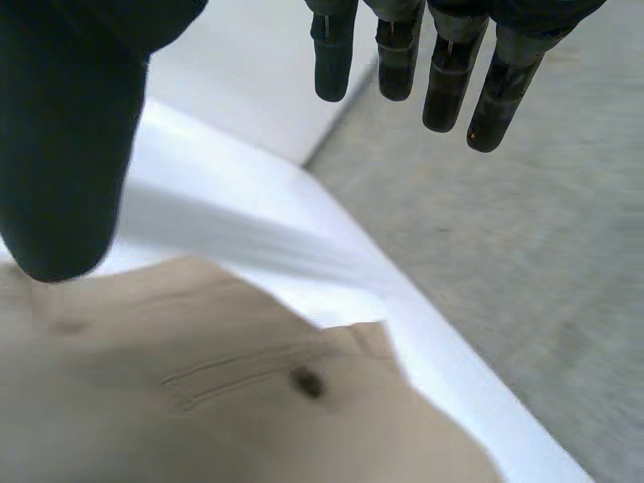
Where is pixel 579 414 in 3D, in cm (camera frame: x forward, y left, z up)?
(48.8, -32.4, -21.9)

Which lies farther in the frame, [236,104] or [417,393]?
[236,104]

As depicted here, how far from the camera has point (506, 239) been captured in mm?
585

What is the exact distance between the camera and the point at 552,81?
58.5cm

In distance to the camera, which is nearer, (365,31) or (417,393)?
(417,393)

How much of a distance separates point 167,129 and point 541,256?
56.1cm

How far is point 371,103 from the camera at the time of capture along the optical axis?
0.814 metres

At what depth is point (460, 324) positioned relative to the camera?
1.989ft

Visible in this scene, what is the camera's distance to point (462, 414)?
398 mm

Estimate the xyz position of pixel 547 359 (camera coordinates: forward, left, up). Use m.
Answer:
(0.521, -0.304, -0.161)

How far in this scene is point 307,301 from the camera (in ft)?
1.319

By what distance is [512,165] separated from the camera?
600 mm

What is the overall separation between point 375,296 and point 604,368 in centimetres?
28.9

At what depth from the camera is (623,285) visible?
0.484m

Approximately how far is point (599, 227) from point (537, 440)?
0.911ft

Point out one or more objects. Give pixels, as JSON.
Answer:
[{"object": "dark button", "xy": [304, 382]}, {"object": "shorts", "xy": [232, 404]}]

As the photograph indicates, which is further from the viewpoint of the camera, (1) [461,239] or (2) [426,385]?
(1) [461,239]

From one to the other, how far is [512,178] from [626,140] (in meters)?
0.142
